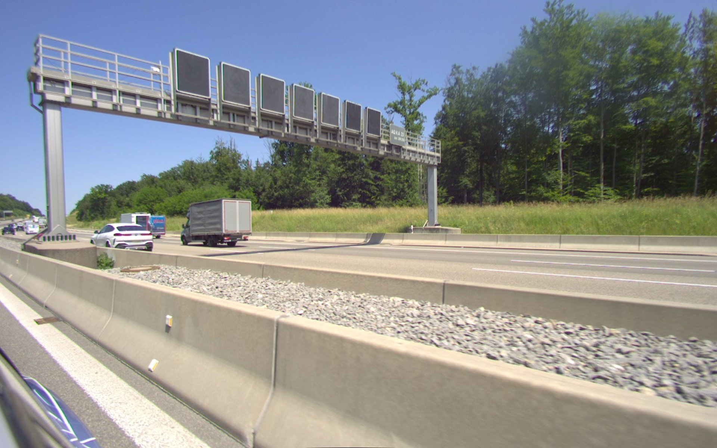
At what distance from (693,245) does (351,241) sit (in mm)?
21012

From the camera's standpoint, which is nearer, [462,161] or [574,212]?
[574,212]

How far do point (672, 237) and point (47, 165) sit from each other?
25644 millimetres

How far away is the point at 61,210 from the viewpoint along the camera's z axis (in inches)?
479

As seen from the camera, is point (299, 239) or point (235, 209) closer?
point (235, 209)

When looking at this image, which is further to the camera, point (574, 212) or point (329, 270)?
point (574, 212)

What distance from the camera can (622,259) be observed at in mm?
14751

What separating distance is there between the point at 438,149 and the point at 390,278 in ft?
72.0

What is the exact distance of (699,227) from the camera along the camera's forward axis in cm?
2040

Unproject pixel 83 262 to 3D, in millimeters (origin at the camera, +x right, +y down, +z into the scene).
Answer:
(-7913, 1125, 10960)

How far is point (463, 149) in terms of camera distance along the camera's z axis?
56.9 m

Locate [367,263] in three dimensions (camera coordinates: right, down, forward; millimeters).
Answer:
(567, 1556, 14678)

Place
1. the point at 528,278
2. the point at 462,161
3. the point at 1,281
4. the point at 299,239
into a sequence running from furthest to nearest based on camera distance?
1. the point at 462,161
2. the point at 299,239
3. the point at 1,281
4. the point at 528,278

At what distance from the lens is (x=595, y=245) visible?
19.6 metres

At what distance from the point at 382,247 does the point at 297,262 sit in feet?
38.6

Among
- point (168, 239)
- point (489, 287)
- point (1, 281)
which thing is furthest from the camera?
point (168, 239)

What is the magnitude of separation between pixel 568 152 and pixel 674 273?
46.6 meters

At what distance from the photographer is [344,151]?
7496 cm

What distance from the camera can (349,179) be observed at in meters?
76.8

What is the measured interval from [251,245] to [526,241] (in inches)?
711

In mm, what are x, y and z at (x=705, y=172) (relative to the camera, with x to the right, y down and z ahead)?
(48524, -6778, 51301)

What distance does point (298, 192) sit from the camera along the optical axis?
6322 cm

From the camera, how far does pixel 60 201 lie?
12.1 meters
